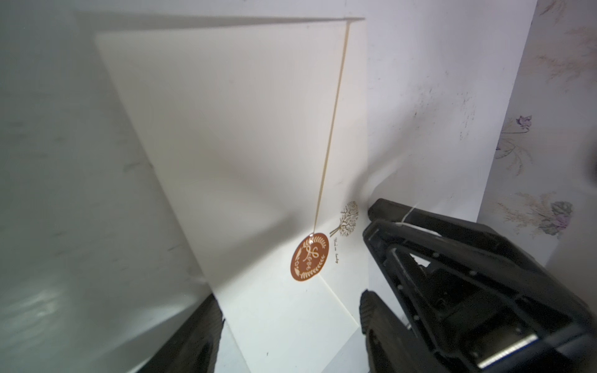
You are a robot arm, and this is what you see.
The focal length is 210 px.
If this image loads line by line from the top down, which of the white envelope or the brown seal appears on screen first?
The white envelope.
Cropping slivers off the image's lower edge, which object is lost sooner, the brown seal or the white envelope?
The brown seal.
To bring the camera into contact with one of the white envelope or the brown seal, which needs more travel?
The brown seal.
